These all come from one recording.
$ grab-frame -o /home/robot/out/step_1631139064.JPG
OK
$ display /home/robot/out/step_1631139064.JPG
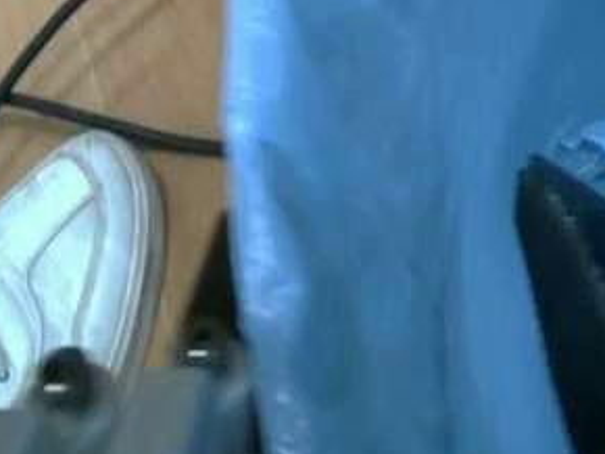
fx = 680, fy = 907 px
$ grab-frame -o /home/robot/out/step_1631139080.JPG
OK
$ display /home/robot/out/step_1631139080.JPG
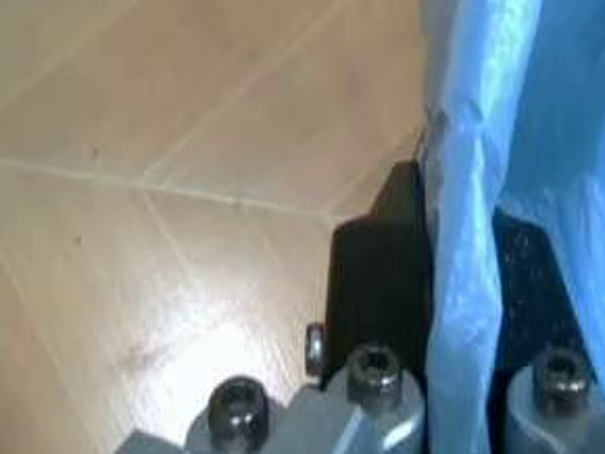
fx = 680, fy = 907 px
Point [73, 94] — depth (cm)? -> 73.7 centimetres
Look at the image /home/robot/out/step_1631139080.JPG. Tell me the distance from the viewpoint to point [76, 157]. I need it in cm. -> 72.3 centimetres
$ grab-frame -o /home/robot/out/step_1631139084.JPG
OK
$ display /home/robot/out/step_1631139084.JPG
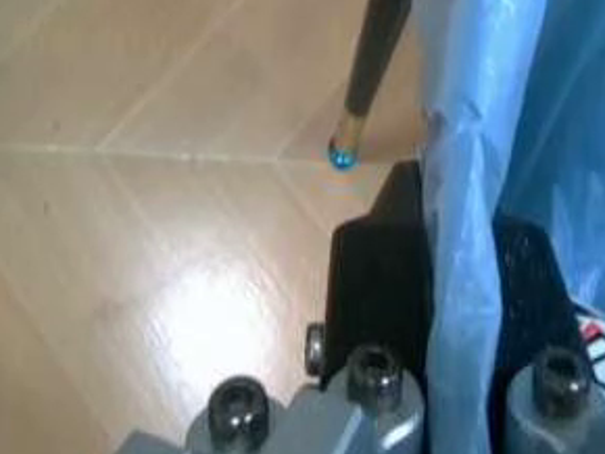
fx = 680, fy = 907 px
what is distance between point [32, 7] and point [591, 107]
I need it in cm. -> 74.6 centimetres
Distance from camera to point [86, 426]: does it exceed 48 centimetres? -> yes
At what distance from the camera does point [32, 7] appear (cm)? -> 80.9 centimetres
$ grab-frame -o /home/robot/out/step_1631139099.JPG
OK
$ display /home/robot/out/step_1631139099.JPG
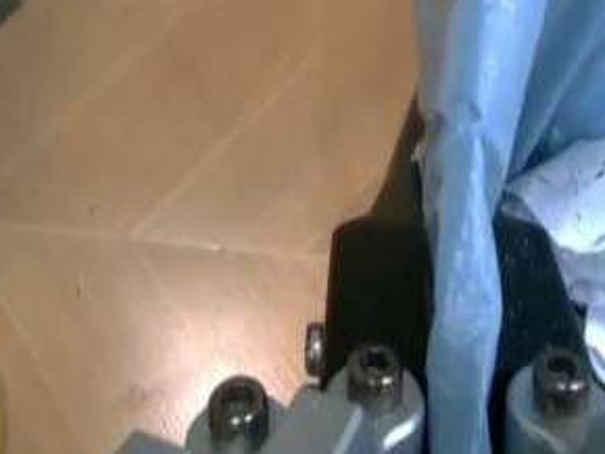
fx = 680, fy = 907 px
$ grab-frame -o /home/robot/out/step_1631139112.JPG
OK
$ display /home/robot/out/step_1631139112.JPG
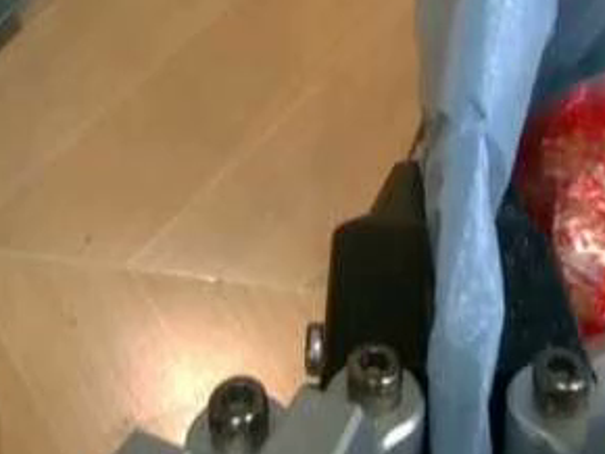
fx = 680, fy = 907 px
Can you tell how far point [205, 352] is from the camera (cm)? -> 77.2 centimetres
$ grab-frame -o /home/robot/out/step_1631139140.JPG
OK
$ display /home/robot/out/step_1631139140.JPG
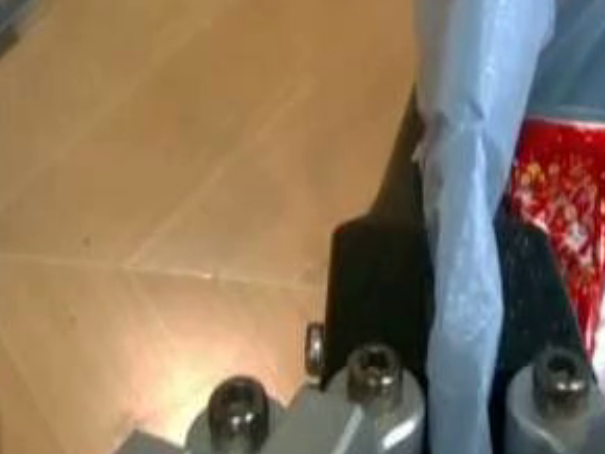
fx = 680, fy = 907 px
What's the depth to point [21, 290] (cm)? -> 80.5 centimetres
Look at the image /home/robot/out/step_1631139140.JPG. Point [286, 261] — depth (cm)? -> 81.9 centimetres
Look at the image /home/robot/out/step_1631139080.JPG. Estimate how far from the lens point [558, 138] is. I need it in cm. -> 21.1 centimetres
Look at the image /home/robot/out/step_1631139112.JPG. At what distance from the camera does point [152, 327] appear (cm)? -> 77.6 centimetres
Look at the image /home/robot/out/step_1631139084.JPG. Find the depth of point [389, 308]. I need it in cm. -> 10.2 centimetres
